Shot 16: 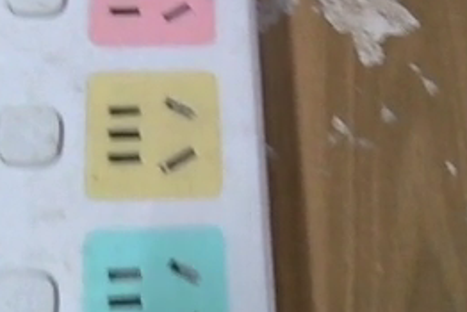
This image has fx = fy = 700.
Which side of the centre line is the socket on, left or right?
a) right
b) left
b)
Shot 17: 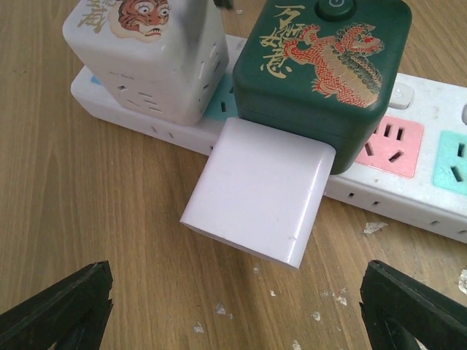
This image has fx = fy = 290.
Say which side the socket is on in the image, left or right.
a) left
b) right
b)
